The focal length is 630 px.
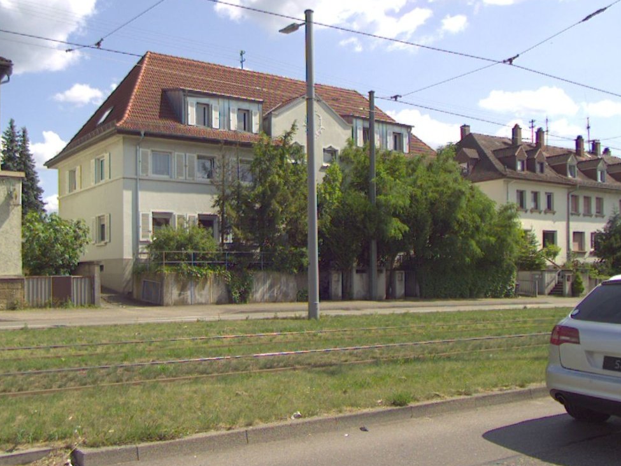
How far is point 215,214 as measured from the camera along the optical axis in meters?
33.9

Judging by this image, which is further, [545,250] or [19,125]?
[19,125]

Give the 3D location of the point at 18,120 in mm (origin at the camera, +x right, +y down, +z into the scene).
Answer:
(-32147, -12036, 65777)

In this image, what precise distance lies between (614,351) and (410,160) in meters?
32.8

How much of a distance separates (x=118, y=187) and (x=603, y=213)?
41164 mm

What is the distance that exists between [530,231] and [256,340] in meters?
41.2

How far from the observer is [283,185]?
99.9 feet

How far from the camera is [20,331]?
11976mm

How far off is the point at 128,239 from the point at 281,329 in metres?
18.6

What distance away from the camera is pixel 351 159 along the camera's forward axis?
124 feet

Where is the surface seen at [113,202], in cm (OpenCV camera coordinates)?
(-1002, -154, 3097)

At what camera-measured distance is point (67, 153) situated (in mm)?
36163

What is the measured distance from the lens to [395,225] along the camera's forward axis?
34112 mm

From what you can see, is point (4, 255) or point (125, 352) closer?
point (125, 352)

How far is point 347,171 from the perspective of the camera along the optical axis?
40.3m

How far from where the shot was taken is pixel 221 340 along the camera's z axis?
1148 cm

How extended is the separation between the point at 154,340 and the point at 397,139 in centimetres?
3467

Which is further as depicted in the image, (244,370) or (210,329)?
(210,329)

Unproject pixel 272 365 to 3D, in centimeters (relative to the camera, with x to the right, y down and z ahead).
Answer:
(-53, 176, 864)

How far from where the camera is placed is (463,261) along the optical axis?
39573 mm

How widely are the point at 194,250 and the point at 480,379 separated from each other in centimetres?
2202

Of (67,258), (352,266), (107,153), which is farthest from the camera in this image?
(352,266)

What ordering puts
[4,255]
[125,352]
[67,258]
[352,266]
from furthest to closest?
[352,266]
[67,258]
[4,255]
[125,352]
